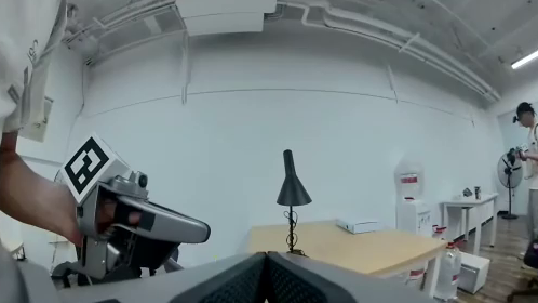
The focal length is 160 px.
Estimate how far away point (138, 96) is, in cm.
151.5
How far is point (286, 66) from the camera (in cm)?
169.3
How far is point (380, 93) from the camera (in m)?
1.755
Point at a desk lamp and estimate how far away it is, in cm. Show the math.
Position in the image: (294, 195)
Endpoints: (278, 200), (308, 204)
Size in the image = √((308 - 278)² + (204 - 200)²) = 30 px
Actual size ≈ 12.0 cm
Distance from the camera = focal length · actual size / size in the image = 160 · 12.0 / 30 = 64.0 cm
